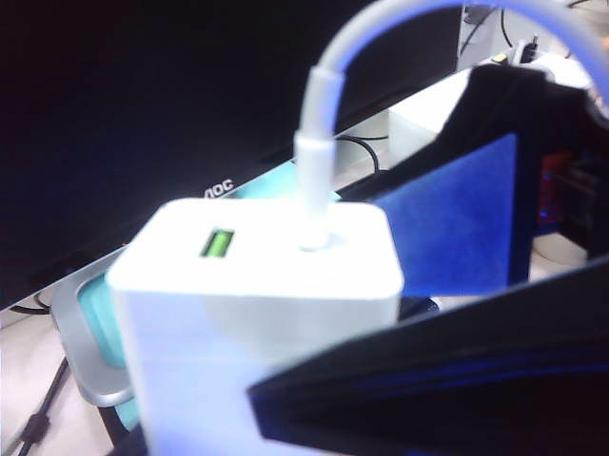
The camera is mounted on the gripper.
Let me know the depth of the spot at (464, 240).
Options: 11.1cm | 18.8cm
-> 11.1cm
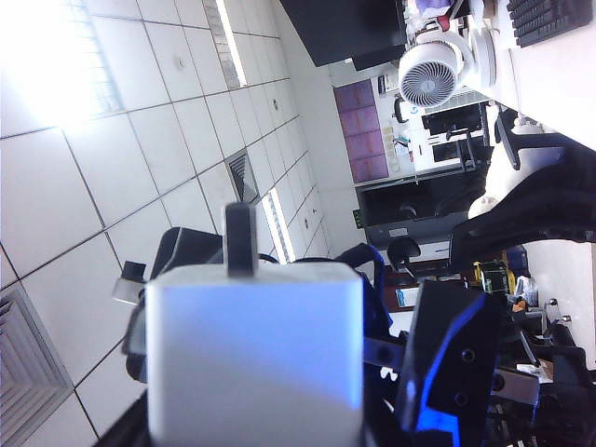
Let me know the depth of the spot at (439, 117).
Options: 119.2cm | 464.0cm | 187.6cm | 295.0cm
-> 464.0cm
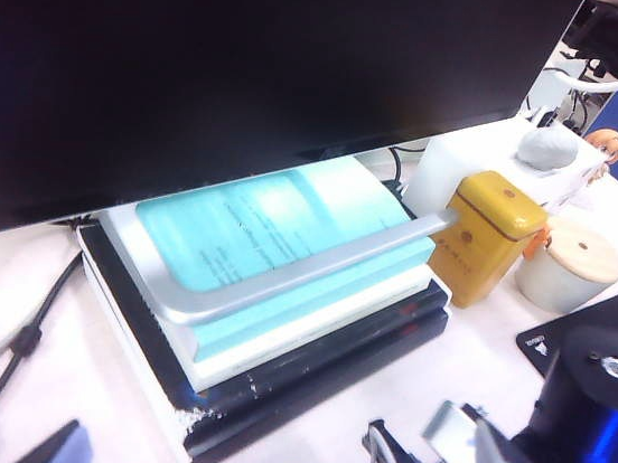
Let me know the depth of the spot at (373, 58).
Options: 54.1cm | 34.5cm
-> 34.5cm
